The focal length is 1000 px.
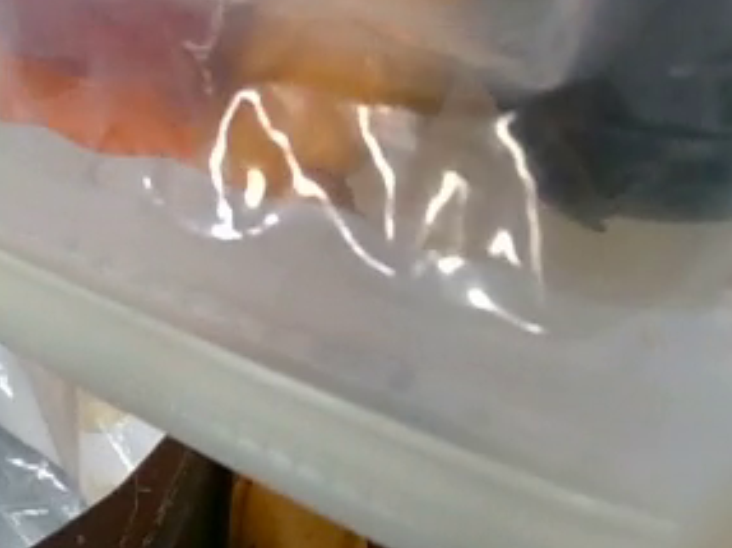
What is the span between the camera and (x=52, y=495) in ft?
1.083

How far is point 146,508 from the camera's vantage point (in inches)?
3.96

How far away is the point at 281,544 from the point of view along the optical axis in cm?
10.3

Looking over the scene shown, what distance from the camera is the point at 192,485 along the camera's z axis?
109 millimetres

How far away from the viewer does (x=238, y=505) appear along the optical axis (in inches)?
4.30
